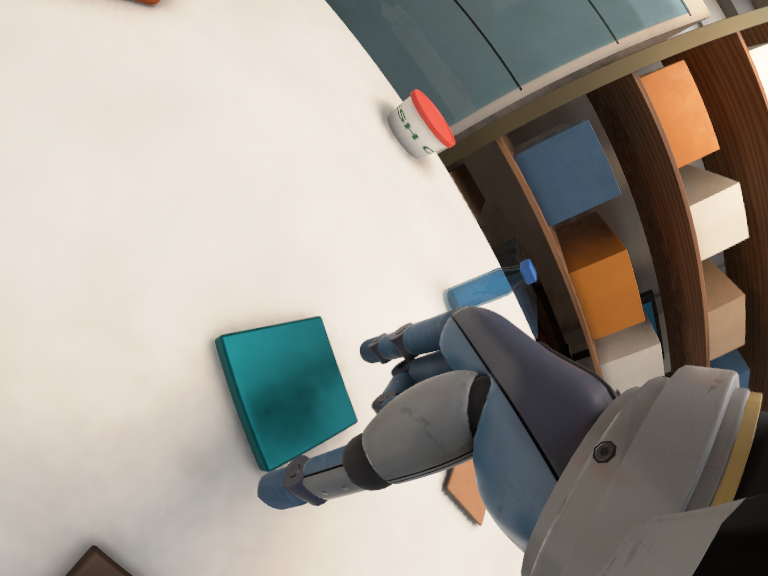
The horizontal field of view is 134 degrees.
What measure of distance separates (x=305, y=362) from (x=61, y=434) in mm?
130

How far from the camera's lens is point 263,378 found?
150mm

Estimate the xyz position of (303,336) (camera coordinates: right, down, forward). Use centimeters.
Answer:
(-4.5, 2.7, 18.0)

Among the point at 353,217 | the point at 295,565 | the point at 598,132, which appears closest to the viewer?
the point at 295,565

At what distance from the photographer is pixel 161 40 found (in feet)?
0.53

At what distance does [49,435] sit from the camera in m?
0.07

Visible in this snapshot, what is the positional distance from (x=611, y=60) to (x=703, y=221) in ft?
2.22

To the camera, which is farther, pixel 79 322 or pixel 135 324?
pixel 135 324

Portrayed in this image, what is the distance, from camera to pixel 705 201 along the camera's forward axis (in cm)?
71.2

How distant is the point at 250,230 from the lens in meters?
0.19

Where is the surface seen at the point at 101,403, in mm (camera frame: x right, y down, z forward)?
(-113, 46, 91)

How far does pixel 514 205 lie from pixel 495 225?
0.17 meters

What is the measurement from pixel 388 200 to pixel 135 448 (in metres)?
0.32

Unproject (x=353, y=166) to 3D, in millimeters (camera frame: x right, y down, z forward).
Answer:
(-31, -122, 315)

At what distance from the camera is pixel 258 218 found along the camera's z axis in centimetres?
19.6

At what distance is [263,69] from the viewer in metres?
0.25

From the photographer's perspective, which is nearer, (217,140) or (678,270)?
(217,140)

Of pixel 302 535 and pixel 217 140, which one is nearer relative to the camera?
pixel 302 535

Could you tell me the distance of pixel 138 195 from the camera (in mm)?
132

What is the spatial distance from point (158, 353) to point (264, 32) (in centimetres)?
35.7

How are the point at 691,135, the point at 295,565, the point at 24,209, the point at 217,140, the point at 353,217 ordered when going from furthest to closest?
the point at 691,135, the point at 353,217, the point at 217,140, the point at 295,565, the point at 24,209

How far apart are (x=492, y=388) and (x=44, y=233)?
182 millimetres

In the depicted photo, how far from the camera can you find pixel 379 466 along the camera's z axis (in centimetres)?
8.0
